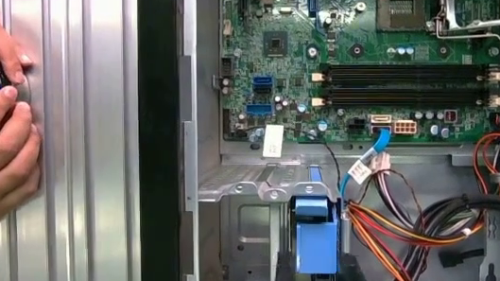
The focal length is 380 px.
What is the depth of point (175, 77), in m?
0.18
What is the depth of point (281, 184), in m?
0.21
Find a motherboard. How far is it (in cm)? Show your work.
Pixel: (336, 53)
Endpoints: (221, 18), (493, 18)
Size in pixels = 493 - 221 = 272 px
True size ~ 24.0 cm
Distance from the camera = focal length * true size / size in pixels = 380 * 24.0 / 272 = 33.5 cm
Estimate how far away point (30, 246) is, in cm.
36.1
